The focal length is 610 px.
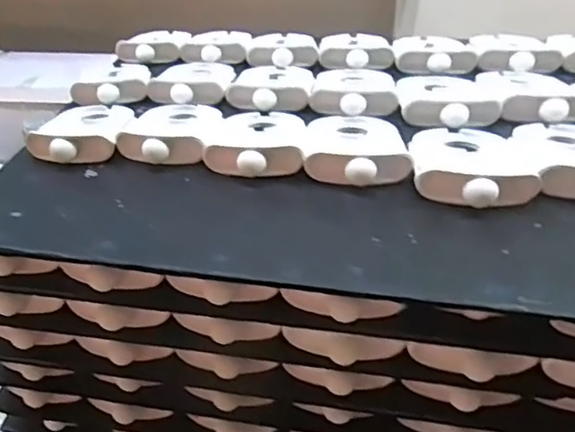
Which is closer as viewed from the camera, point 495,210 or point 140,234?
point 140,234

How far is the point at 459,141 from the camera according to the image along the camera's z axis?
0.379 m

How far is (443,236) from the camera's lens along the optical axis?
0.313 meters

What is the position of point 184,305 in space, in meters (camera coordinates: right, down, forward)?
(-0.053, 0.045, 0.299)

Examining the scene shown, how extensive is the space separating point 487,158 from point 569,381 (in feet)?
0.388

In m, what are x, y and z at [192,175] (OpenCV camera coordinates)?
(-0.058, -0.024, 0.358)

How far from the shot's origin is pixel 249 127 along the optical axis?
0.386 m

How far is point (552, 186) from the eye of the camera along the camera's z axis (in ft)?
1.123

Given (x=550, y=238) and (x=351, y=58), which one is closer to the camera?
(x=550, y=238)

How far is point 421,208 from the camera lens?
13.13 inches

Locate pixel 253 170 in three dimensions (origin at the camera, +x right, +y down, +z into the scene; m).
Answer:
(-0.020, -0.026, 0.344)

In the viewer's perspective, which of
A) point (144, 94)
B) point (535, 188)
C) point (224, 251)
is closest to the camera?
point (224, 251)

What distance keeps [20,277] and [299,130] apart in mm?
188

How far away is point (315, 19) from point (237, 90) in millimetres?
1408

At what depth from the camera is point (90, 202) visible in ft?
1.076

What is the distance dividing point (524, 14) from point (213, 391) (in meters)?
1.305

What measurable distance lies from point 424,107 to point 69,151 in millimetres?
227

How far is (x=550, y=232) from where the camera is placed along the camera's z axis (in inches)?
12.63

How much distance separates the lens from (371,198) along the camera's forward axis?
33.8 cm

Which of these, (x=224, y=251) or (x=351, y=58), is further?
(x=351, y=58)

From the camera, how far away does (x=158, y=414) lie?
1.201ft

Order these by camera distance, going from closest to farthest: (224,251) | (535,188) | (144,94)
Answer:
(224,251) < (535,188) < (144,94)

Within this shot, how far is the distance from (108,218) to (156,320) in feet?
0.197
